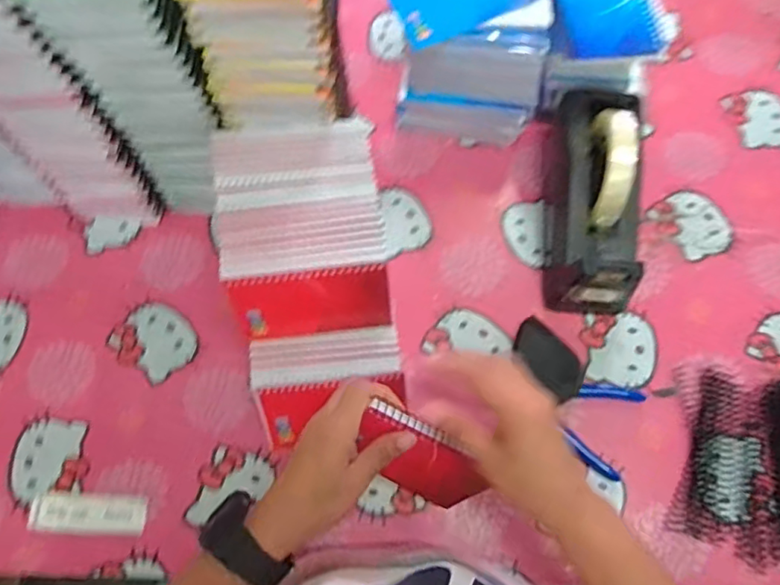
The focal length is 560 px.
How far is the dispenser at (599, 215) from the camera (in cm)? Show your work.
Opposite edges: (606, 91), (589, 312)
True span ≈ 21.5 cm
Apparent span = sqrt((606 - 589)^2 + (312 - 91)^2) = 222 px
Distance = focal length * true span / apparent span = 560 * 21.5 / 222 = 54.2 cm
